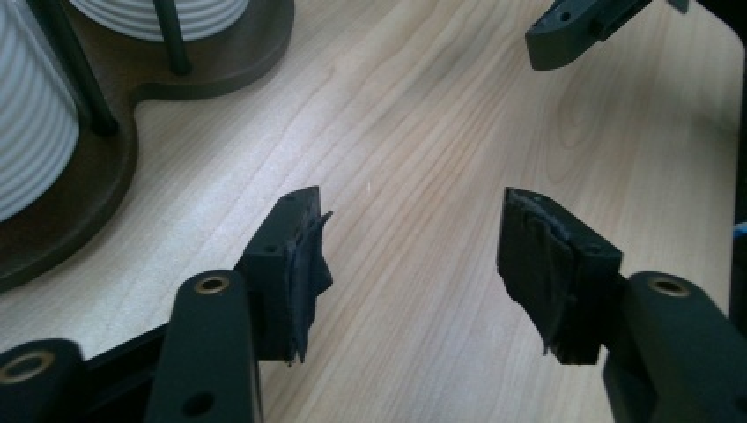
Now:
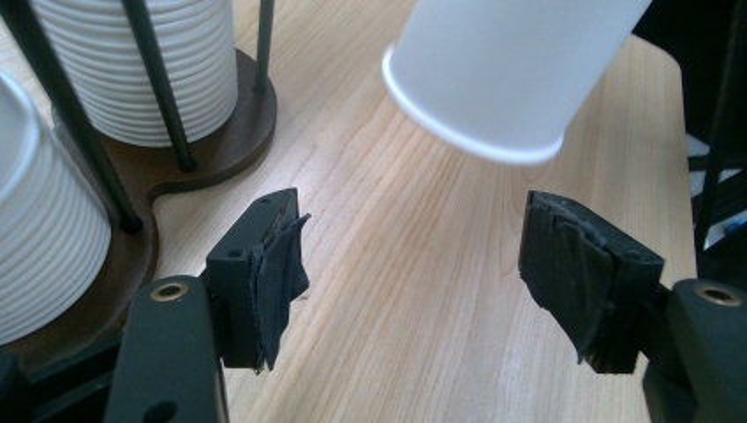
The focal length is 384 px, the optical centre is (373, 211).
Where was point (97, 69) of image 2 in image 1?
out of view
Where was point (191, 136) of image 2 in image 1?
[188, 33]
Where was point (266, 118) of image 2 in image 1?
[280, 28]
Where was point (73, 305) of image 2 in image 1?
[23, 211]
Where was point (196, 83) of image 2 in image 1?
out of view
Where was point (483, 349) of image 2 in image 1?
[494, 324]
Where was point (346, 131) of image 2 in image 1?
[370, 59]
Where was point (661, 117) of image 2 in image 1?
[717, 99]
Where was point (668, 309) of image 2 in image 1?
on the gripper
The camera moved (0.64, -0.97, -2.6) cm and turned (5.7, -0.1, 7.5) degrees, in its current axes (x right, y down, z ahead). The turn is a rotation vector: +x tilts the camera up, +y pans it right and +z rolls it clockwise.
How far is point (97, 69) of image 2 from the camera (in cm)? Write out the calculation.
In image 1: out of view, so can't triangulate
Depth ≈ 14.5 cm
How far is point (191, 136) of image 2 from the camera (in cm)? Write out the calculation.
In image 1: (188, 33)
Lens distortion: small
Corrected for the turn = (188, 33) rotated by (-5.7, 0.1, -7.5) degrees = (177, 102)
Disparity in y = 102 − 136 = -34 px
Pixels from centre = 102 − 211 = -109 px
Depth = (focal length × move down − pixels from centre × move ahead) ÷ disparity = (384 × (-0.97) − (-109) × (-2.6)) ÷ (-34) = (-372.48 − 283.4) ÷ (-34) = -655.88 ÷ (-34) = 19.3 cm
